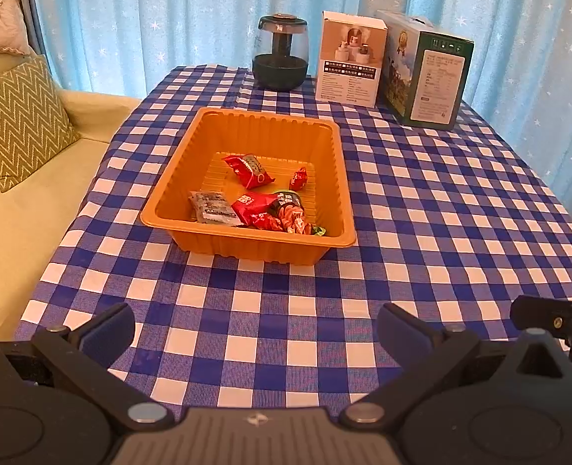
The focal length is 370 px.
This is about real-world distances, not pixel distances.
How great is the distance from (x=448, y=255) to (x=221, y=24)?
0.957 meters

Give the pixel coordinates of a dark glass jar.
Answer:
(280, 53)

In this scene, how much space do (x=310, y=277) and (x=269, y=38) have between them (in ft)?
1.912

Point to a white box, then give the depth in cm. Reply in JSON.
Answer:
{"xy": [350, 58], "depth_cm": 70.6}

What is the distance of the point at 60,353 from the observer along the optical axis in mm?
73

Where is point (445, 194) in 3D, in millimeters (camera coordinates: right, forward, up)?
(255, 552, 57)

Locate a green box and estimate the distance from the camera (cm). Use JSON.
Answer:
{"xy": [428, 70], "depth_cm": 63.6}

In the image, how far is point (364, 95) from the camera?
2.478ft

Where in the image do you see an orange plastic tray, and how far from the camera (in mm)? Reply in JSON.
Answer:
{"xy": [331, 160], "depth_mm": 486}

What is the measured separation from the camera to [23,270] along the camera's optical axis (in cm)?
76.4

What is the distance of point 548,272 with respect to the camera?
441 millimetres

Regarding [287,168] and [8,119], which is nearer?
[287,168]

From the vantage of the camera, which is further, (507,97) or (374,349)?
(507,97)

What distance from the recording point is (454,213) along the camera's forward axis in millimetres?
519

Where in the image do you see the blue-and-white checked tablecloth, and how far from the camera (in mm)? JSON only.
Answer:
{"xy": [441, 225], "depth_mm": 496}

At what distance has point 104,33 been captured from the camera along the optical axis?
110.0 centimetres

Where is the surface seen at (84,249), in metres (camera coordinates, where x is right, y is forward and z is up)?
(-0.234, 0.390, -0.022)

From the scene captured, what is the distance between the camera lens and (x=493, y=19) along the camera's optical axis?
29.95 inches

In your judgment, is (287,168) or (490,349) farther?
(287,168)

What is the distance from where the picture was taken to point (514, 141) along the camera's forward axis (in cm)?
98.9

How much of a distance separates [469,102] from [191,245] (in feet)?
3.132

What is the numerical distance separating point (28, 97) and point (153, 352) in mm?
1135
